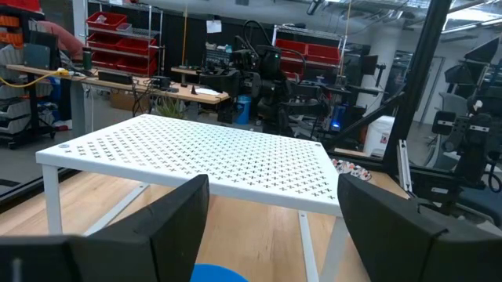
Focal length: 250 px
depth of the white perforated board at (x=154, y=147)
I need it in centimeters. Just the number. 30.2
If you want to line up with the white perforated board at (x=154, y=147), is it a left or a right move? left
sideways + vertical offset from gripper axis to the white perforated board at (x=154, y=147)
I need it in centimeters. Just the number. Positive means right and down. [-12.9, 5.2]
